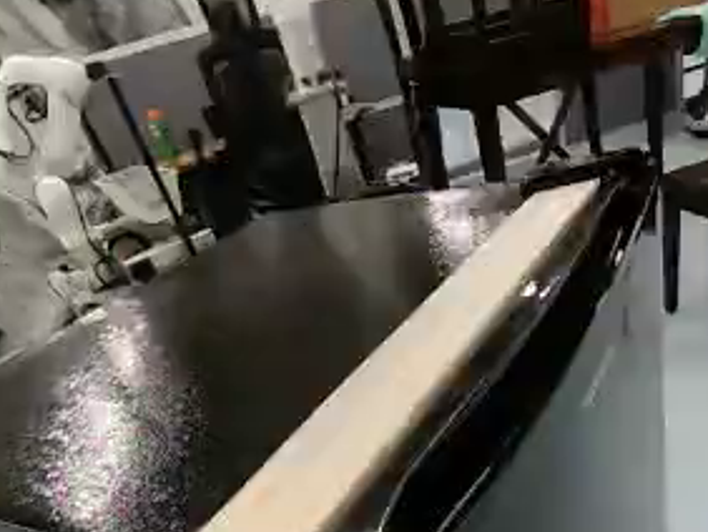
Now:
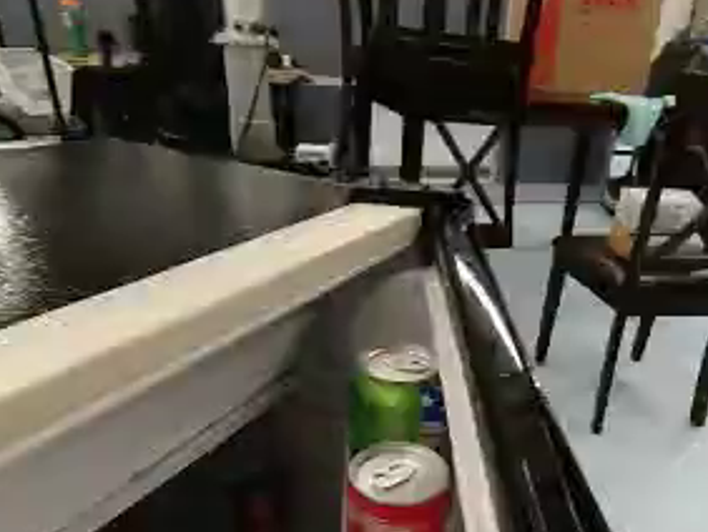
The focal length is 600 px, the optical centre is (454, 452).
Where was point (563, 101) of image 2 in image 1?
[627, 36]
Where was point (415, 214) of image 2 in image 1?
[595, 186]
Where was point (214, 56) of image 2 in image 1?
[288, 117]
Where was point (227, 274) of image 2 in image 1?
[479, 293]
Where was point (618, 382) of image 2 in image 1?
out of view
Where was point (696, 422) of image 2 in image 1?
out of view
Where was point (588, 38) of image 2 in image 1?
out of view
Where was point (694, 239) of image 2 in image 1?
out of view
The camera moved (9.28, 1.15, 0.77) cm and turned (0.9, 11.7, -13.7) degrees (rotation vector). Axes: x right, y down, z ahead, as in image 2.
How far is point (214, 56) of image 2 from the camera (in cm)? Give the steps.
Same point in image 1: (288, 117)
Lens distortion: small
Corrected for the turn = (288, 117) rotated by (-0.9, -11.7, 13.7) degrees = (241, 61)
Parallax in x = 241 - 214 = 27 px
Pixels from centre = 241 - 454 = -213 px
Depth = (focal length * move right - pixels from centre * move ahead) / parallax = (600 * 9.28 - (-213) * 0.77) / 27 = (5568 - (-164.01)) / 27 = 5732.01 / 27 = 212.3 cm
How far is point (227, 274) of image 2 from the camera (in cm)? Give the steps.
Same point in image 1: (479, 293)
Lens distortion: small
Corrected for the turn = (479, 293) rotated by (-0.9, -11.7, 13.7) degrees = (393, 298)
Parallax in x = 393 - 227 = 166 px
Pixels from centre = 393 - 454 = -61 px
Depth = (focal length * move right - pixels from centre * move ahead) / parallax = (600 * 9.28 - (-61) * 0.77) / 166 = (5568 - (-46.97)) / 166 = 5614.97 / 166 = 33.8 cm
